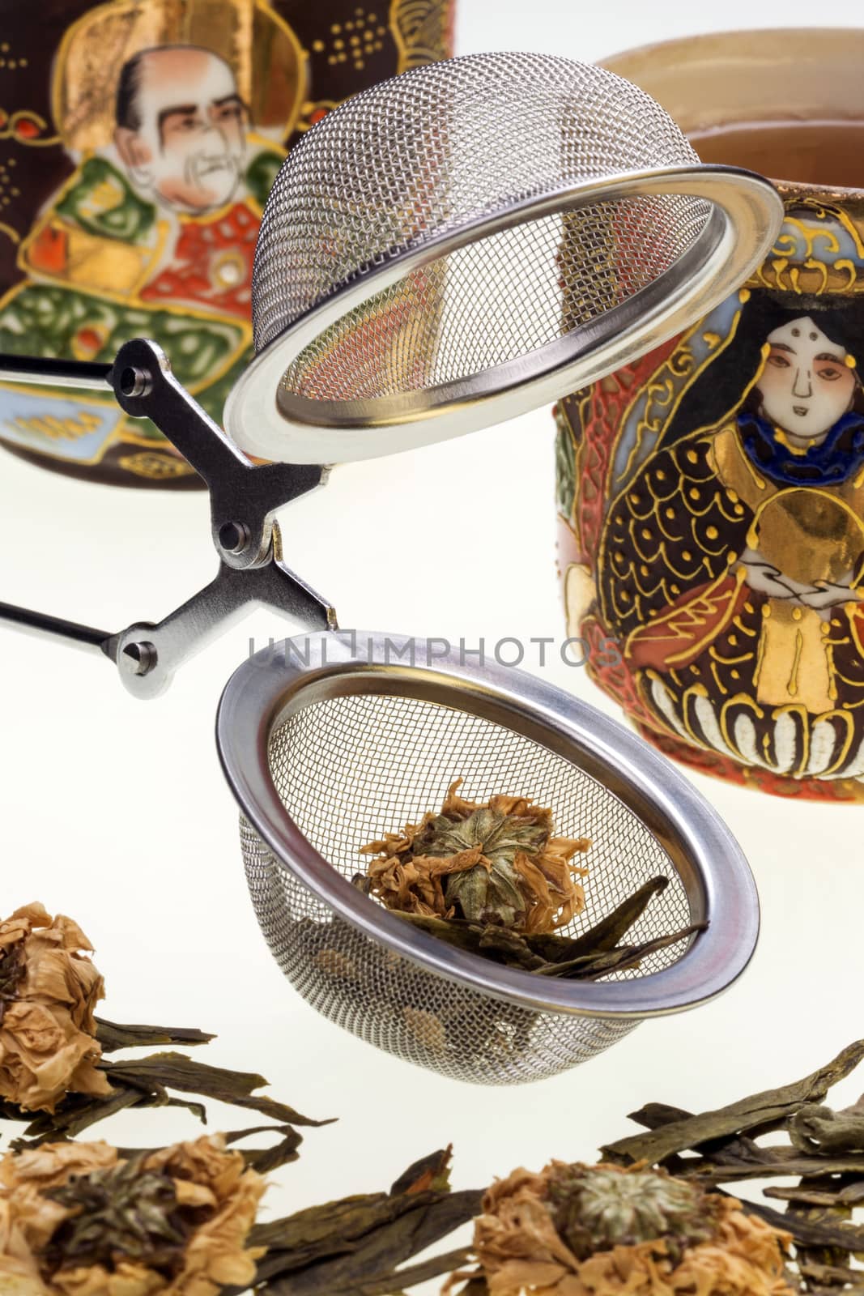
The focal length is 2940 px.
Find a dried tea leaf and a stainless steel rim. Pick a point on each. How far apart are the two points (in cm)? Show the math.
Dried tea leaf: pixel (529, 945), depth ≈ 24.9 cm
Stainless steel rim: pixel (533, 373), depth ≈ 26.5 cm
Gap across the image ≈ 5.0 cm
Depth gap = 26.5 − 24.9 = 1.6 cm
Distance = √(gap across the image² + depth gap²) = √(5.0² + 1.6²) = 5.2 cm
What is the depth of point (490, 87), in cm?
25.2
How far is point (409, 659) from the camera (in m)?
0.271
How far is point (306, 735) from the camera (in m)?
0.266
